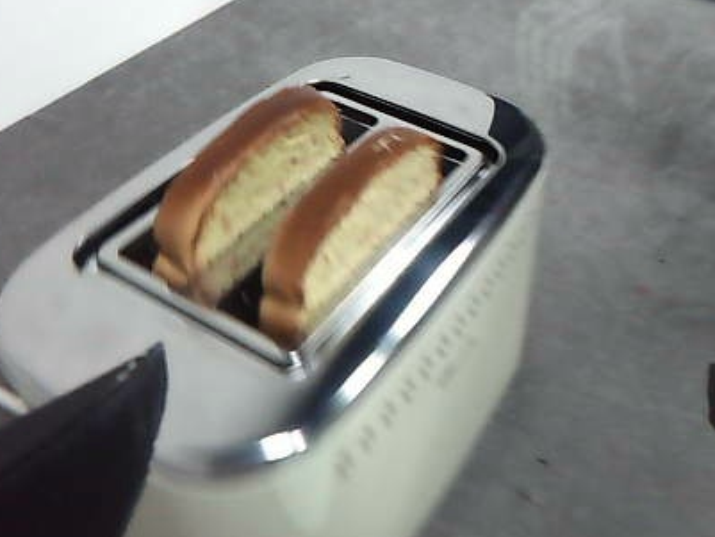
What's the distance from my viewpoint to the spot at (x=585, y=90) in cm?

74.1 cm

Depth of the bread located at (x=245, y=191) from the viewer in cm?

34.0 cm

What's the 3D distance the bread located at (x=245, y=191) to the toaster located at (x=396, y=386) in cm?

10.1 cm

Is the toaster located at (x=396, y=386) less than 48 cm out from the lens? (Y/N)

Y

